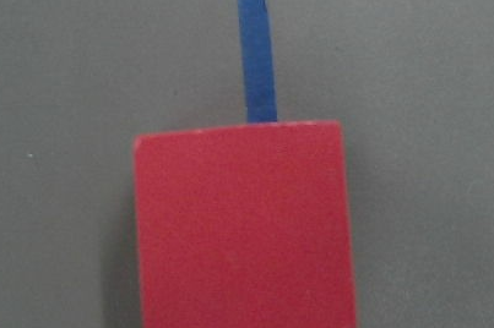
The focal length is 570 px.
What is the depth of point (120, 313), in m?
0.18
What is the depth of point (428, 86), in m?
0.18
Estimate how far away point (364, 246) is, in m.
0.18
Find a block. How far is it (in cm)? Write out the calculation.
Location: (243, 206)
Opposite edges: (138, 241), (348, 225)
Size in pixels = √((348 - 138)² + (241 - 225)²) = 211 px
Actual size ≈ 5.0 cm
Distance = focal length × actual size / size in pixels = 570 × 5.0 / 211 = 13.5 cm
